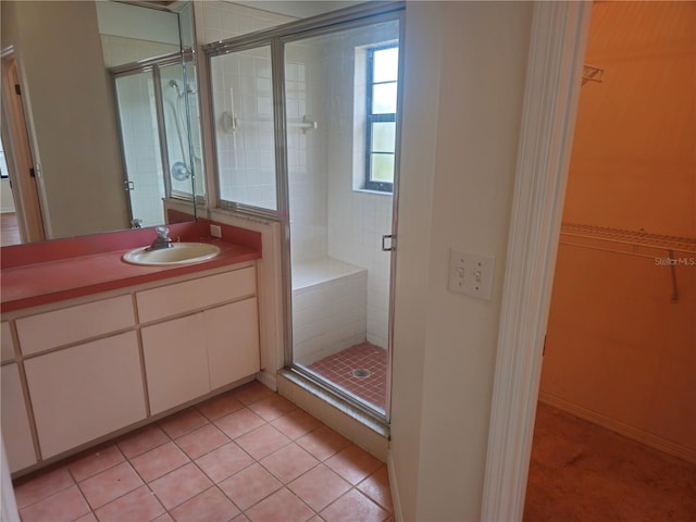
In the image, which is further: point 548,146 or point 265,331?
point 265,331

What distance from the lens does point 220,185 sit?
2781 millimetres

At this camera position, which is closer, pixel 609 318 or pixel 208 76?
pixel 609 318

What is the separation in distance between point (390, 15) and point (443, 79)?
77 centimetres

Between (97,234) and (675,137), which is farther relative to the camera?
(97,234)

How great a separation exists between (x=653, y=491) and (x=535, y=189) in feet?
5.55

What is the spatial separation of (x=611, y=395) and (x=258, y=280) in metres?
1.95

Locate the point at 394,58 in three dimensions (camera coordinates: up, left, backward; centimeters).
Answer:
(115, -26, -252)

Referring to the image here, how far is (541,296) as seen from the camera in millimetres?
1045

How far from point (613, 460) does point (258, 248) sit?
204 cm

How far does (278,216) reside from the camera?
2449 mm

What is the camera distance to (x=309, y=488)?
188 centimetres

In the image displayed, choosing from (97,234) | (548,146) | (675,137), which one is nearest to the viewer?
(548,146)

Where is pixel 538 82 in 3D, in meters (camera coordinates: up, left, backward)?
(0.37, -0.40, -0.93)

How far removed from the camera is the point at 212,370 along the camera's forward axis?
94.7 inches

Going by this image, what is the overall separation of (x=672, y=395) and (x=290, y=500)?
178 centimetres

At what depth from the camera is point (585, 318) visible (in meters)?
2.26

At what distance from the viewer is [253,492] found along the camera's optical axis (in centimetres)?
186

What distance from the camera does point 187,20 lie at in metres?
2.50

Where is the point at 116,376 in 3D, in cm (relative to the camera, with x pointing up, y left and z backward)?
(-53, 106, -203)

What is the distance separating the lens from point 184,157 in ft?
8.88

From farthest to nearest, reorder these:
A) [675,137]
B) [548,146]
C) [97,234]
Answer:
[97,234]
[675,137]
[548,146]

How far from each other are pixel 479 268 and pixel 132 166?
207cm
